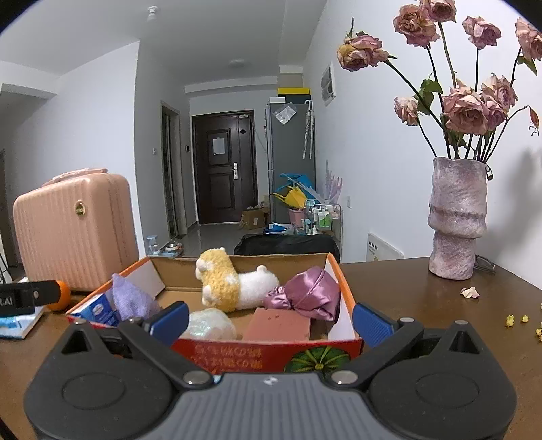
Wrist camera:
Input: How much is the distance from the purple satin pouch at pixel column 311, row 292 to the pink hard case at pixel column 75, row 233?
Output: 432 mm
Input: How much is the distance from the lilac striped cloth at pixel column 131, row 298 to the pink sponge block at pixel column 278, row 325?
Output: 192 mm
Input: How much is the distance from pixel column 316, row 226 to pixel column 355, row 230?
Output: 342 mm
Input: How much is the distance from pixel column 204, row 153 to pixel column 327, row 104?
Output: 2975 mm
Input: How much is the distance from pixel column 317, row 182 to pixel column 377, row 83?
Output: 1797 mm
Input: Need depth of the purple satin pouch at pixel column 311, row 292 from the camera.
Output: 278 mm
